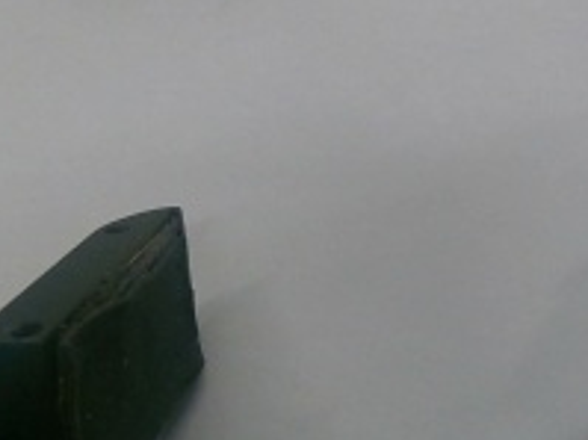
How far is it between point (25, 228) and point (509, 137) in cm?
9.5

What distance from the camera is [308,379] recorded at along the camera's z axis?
0.335 ft

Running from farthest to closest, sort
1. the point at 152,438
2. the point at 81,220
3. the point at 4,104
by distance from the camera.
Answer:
the point at 4,104 → the point at 81,220 → the point at 152,438

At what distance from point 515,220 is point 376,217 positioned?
0.086ft

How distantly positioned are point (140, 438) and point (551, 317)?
0.219 feet

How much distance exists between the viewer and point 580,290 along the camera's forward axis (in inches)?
4.14

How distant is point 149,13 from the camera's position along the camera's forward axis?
164mm

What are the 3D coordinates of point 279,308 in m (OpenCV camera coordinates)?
(-0.002, 0.015, 0.111)

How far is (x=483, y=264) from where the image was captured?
0.363 feet

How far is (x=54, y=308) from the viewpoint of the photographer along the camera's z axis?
0.070 m

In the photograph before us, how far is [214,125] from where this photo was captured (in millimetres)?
139

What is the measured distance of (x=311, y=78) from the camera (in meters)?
0.145

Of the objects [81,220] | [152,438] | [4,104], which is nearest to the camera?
[152,438]

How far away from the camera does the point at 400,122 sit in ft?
0.440

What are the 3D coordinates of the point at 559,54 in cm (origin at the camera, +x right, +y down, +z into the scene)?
(6.1, -3.8, 14.2)

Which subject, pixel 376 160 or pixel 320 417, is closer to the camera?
pixel 320 417

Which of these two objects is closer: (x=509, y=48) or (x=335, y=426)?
(x=335, y=426)

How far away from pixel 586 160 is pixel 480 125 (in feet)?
0.075

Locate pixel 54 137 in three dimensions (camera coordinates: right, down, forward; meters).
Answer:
(-0.048, -0.017, 0.141)

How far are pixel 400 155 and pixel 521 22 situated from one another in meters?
0.053

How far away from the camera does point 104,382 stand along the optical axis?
0.234 ft

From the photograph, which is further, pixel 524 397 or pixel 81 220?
pixel 81 220

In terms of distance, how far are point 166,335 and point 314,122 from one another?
0.064m
